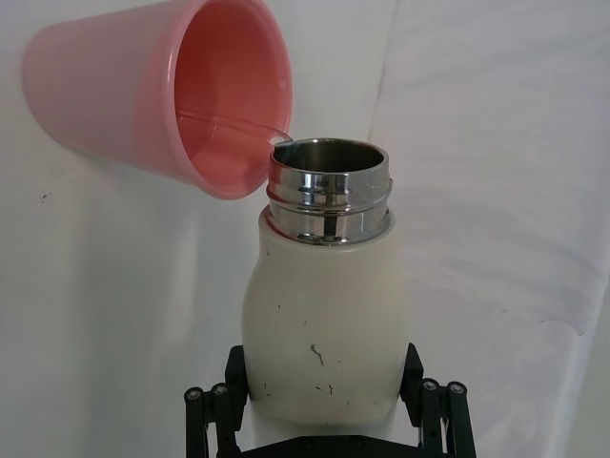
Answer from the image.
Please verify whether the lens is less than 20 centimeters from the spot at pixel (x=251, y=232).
No.
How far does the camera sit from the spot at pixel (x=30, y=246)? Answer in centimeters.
15.1 centimeters.
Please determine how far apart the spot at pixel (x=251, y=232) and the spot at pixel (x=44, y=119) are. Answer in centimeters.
17.1 centimeters.
